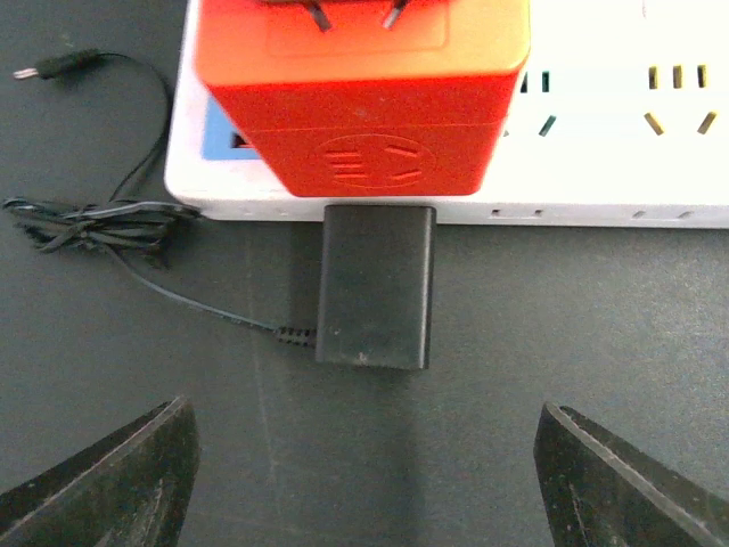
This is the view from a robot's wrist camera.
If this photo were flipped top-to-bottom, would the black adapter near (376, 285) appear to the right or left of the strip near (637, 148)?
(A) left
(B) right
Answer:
(A) left
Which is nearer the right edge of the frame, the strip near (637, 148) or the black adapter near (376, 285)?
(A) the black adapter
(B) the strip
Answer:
(B) the strip
